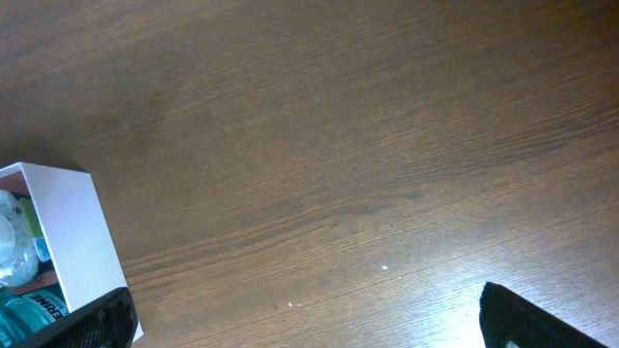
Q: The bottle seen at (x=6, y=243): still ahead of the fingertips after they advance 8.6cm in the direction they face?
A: Yep
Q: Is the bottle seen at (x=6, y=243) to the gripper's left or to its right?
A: left
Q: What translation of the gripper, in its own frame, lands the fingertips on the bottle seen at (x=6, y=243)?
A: Left: 22.7cm, down: 7.9cm, forward: 14.3cm
